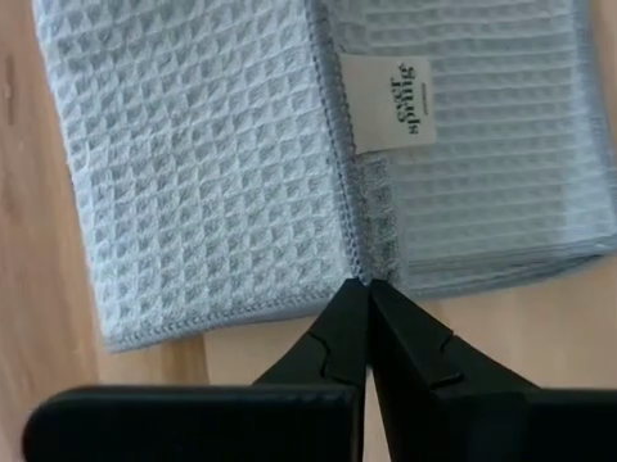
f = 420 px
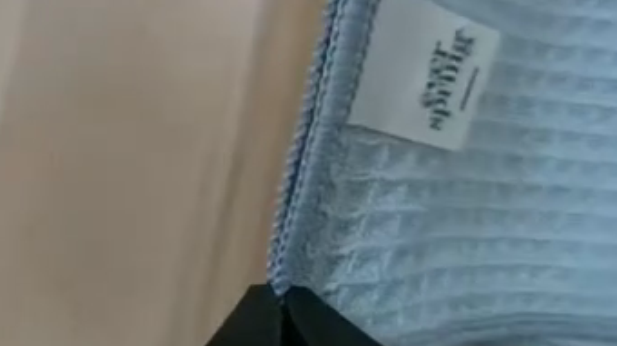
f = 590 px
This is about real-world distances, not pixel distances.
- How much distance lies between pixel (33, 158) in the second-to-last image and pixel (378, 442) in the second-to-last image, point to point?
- ~19.2cm
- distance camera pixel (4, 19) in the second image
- It's roughly 13.5cm from the lens.
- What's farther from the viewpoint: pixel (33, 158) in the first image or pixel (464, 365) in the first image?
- The farther one is pixel (33, 158) in the first image.
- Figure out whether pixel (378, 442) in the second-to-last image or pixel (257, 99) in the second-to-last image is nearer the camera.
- Pixel (257, 99) in the second-to-last image is nearer.
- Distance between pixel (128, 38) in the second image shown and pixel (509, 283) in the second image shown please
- approx 11.9cm
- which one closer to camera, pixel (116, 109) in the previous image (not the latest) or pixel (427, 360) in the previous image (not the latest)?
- Pixel (427, 360) in the previous image (not the latest) sits closer.
